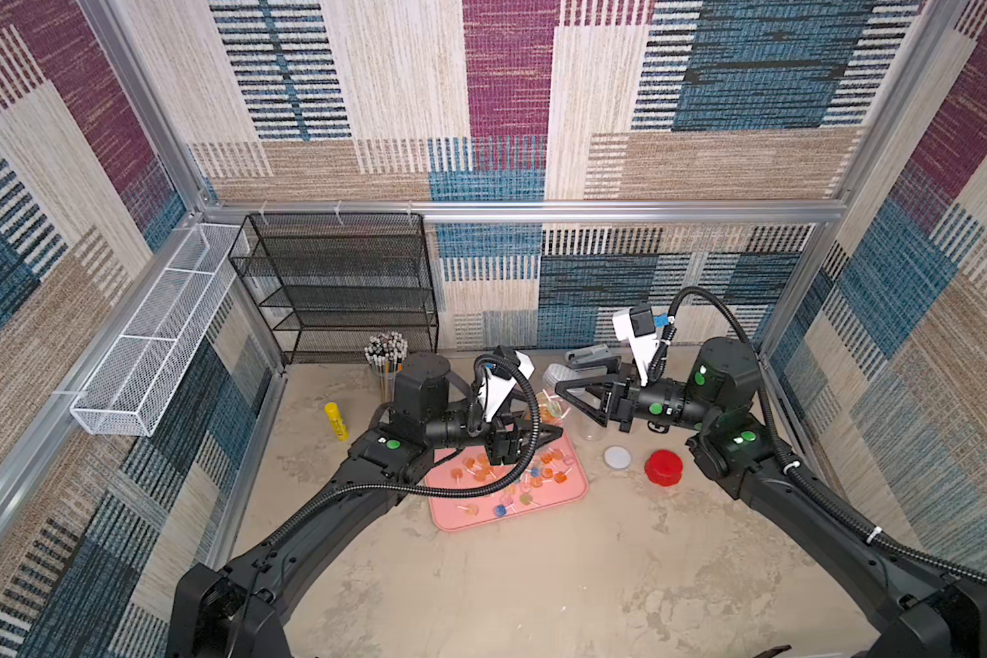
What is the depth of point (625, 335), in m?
0.609
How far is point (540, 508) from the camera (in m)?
0.969
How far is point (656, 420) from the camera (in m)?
0.638
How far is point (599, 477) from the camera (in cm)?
101.5
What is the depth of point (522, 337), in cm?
125.0
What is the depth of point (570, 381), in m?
0.637
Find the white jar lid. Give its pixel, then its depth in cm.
(617, 457), 103.7 cm
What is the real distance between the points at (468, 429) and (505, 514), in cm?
36.6
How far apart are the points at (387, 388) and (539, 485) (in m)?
0.364
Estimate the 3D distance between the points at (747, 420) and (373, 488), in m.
0.445
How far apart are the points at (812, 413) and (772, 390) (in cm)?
13.0
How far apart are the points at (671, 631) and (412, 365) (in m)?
0.610
